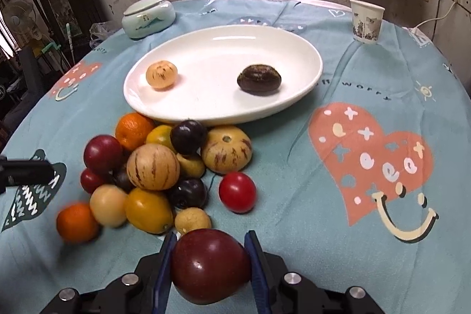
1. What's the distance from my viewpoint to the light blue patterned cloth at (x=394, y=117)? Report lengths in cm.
18.6 cm
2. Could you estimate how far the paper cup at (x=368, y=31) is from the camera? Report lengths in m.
0.257 m
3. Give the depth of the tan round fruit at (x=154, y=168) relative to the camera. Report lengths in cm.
15.5 cm
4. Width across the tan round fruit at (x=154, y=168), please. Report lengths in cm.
4.1 cm
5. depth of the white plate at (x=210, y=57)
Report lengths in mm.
303 mm
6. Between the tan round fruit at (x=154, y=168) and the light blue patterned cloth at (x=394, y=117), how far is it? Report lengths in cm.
26.5 cm
